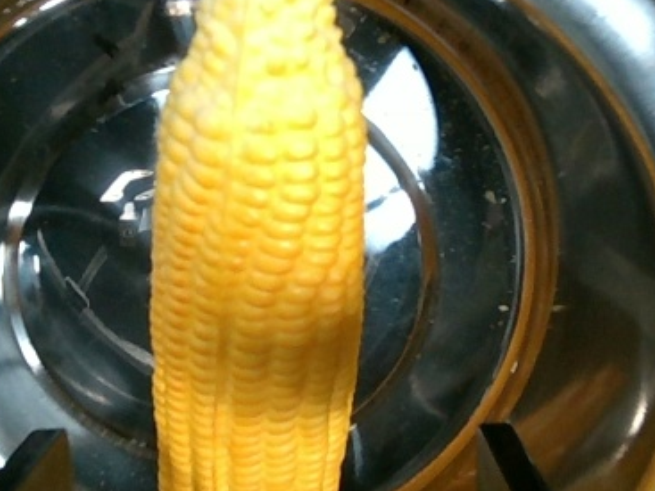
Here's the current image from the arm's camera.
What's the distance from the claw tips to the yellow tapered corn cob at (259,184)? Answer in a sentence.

The distance separating the yellow tapered corn cob at (259,184) from the fingertips is 2.7 in.

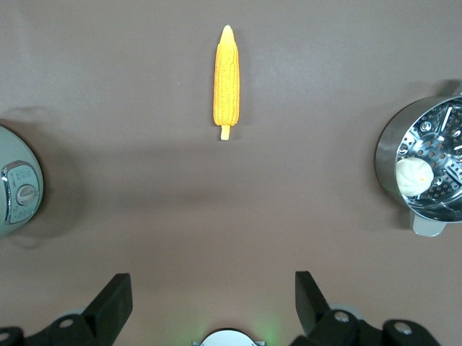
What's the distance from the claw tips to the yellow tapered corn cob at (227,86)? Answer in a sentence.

The distance separating the yellow tapered corn cob at (227,86) from the fingertips is 16.2 in.

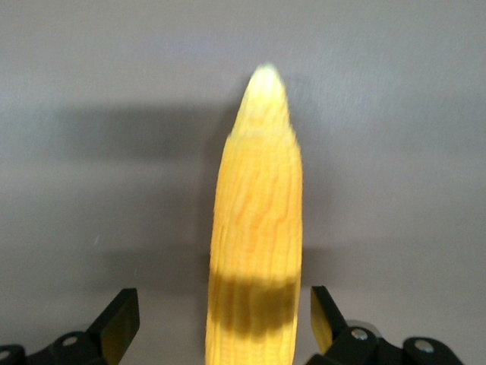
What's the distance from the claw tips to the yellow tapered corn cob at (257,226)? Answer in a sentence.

The distance separating the yellow tapered corn cob at (257,226) from the fingertips is 2.0 in.

